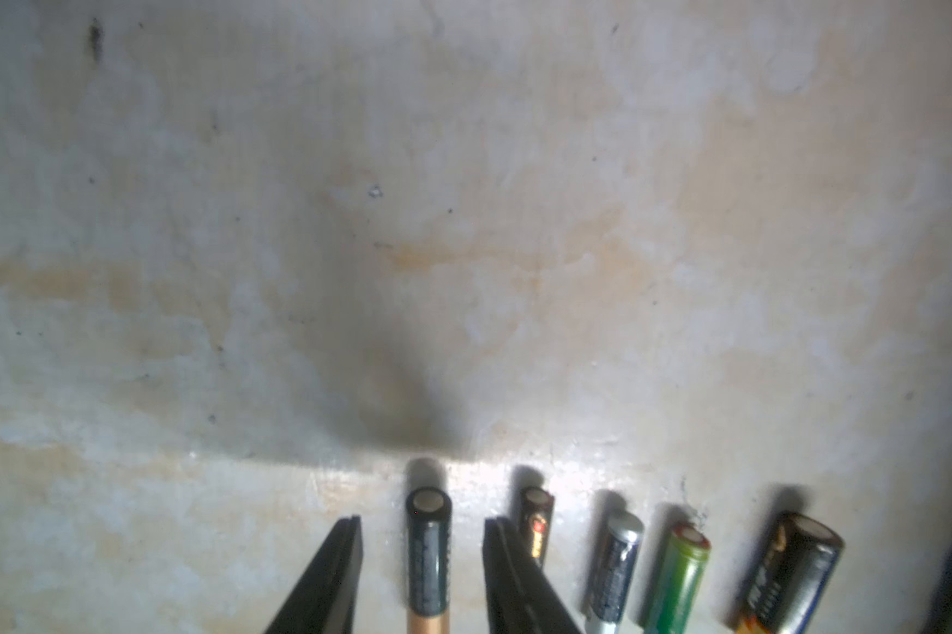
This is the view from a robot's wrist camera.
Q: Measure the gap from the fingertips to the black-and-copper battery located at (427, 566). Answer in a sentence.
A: The distance separating the black-and-copper battery located at (427, 566) from the fingertips is 17 mm.
